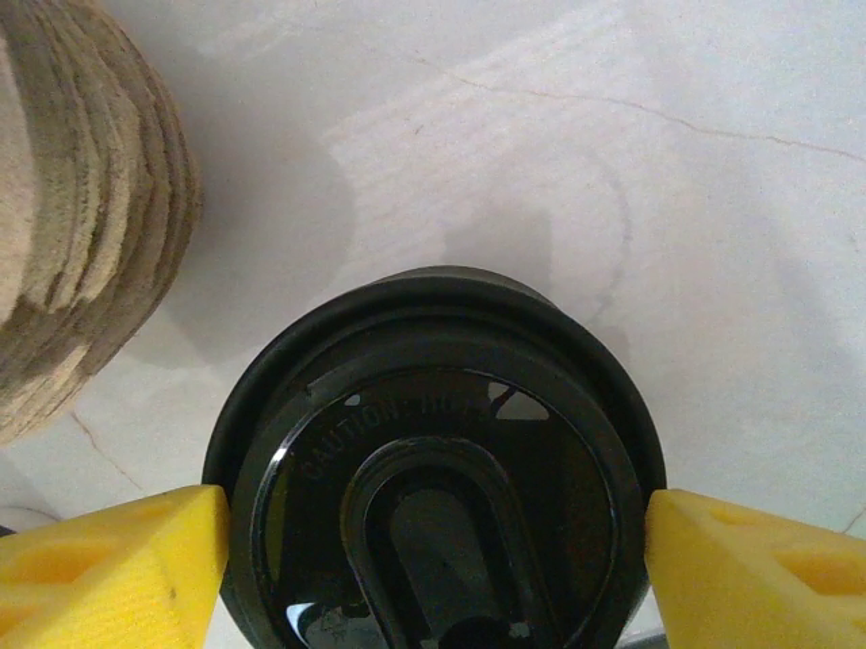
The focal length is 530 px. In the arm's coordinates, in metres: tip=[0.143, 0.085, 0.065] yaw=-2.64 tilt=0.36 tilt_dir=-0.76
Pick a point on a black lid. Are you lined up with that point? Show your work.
Black lid: at (433, 460)
Going straight down, the gripper lands at: (438, 514)
Offset right in the image ≈ 0.001 m
Offset up in the image ≈ 0.013 m
Image right, in the arm's axes = (cos(yaw), sin(yaw)) = (cos(-2.64), sin(-2.64)) = (-0.877, -0.481)
Image up, in the arm's axes = (-sin(yaw), cos(yaw)) = (0.481, -0.877)
Move = offset right * image right + offset up * image up = 0.001 * (-0.877, -0.481) + 0.013 * (0.481, -0.877) = (0.005, -0.012) m
New position = tip + move = (0.143, 0.085) + (0.005, -0.012) = (0.148, 0.073) m
Distance to move = sqrt(0.005^2 + (-0.012)^2) = 0.013 m
Lined up (within 0.02 m)? 0.013 < 0.02, so yes
